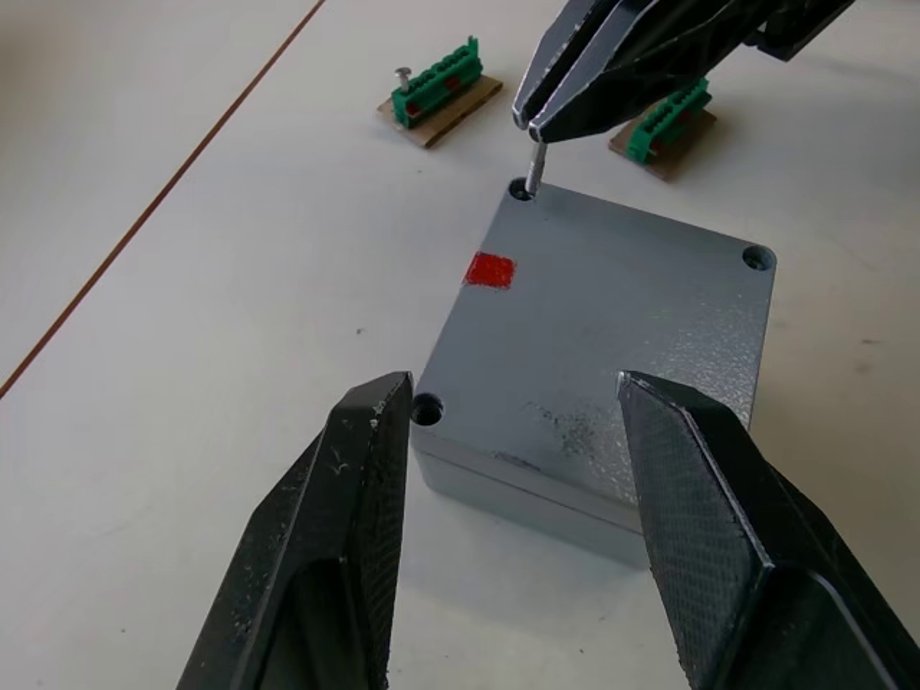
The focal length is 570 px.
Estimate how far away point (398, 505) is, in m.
0.083
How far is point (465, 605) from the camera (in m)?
0.152
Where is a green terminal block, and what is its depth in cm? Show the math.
Pixel: (433, 89)
Endpoints: (429, 69), (450, 100)
Apparent span = sqrt((450 - 429)**2 + (100 - 69)**2) = 37 px
Actual span ~ 1.5 cm
Depth = focal length * actual span / apparent span = 570 * 1.5 / 37 = 23.1 cm
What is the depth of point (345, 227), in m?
0.215
